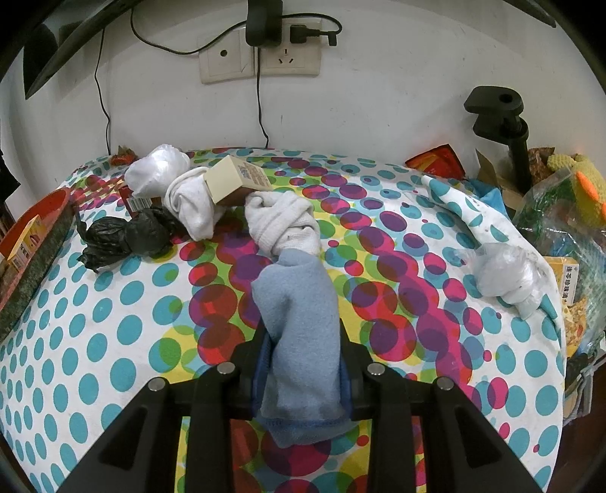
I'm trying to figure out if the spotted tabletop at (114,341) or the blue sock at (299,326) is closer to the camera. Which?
blue sock
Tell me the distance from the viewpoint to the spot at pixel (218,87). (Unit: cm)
25.1
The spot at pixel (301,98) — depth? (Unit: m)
0.255
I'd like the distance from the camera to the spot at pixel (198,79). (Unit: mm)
241
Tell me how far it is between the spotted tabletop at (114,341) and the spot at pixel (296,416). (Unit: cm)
13.9
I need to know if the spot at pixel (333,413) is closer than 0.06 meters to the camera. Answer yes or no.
No
